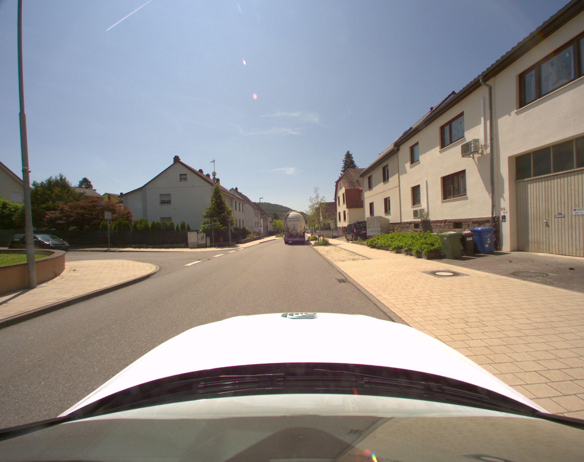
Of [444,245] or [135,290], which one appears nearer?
[135,290]

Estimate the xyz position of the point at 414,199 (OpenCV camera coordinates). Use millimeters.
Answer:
(8387, -2105, 15515)

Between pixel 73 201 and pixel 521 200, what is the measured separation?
34.3 metres

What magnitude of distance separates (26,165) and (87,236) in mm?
18324

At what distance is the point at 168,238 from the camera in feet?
65.6

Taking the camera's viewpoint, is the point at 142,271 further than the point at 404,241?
No

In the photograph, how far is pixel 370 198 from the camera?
23.5m

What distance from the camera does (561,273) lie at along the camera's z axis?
540 centimetres

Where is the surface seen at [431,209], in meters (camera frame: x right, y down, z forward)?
(8.34, -1.23, 13.49)

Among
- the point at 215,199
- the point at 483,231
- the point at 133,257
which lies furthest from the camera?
the point at 215,199

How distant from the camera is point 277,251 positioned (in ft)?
54.0

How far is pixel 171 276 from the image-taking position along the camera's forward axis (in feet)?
25.2

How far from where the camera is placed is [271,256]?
42.6 feet

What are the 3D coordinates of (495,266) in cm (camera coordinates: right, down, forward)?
(624, 113, 683)

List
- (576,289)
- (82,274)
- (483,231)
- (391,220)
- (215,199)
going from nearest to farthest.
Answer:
(576,289), (82,274), (483,231), (391,220), (215,199)

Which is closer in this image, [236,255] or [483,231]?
[483,231]

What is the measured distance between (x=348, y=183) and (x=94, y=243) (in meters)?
31.1

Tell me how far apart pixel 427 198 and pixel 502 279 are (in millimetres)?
9452

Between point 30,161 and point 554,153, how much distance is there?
1581 centimetres

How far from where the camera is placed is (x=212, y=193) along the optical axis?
91.2 ft

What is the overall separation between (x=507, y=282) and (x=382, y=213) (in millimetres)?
16014

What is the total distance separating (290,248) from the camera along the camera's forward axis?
1915 cm

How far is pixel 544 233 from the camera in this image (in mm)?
7718
